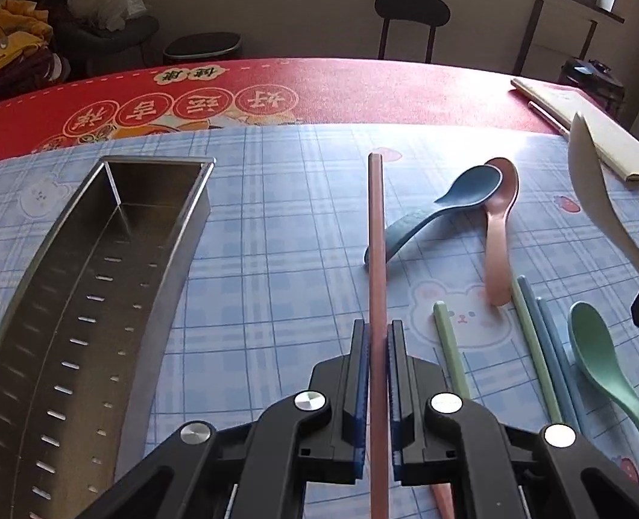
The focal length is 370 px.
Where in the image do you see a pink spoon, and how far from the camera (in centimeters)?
(499, 231), 23.4 centimeters

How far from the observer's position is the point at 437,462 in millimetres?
67

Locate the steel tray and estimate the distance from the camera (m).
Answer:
[77,317], 0.195 m

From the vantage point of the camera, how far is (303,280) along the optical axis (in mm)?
226

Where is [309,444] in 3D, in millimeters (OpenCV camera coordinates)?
(-3, 40, 73)

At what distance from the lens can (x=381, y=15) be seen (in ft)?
3.21

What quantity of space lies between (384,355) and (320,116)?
12.16 inches

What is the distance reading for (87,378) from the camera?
171mm

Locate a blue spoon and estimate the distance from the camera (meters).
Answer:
(440, 207), 0.249 meters

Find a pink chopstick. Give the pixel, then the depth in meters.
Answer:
(376, 244), 0.140 meters

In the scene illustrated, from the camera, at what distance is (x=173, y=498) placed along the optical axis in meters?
0.05

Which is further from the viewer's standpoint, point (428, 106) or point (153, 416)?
point (428, 106)

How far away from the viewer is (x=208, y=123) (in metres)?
0.35

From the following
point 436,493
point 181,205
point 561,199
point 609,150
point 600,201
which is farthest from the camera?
point 609,150

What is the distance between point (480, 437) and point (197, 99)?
42.3cm

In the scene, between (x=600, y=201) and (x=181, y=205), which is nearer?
(x=600, y=201)

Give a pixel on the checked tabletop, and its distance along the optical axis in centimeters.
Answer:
(270,220), 25.9 centimeters

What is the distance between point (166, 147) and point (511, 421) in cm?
34.3

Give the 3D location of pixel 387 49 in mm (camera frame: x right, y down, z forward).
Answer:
(211, -704, 1091)

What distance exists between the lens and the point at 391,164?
12.29 inches

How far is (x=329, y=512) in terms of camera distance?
13.9cm

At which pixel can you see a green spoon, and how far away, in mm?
(607, 376), 166 mm

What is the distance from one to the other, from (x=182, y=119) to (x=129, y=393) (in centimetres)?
30.2
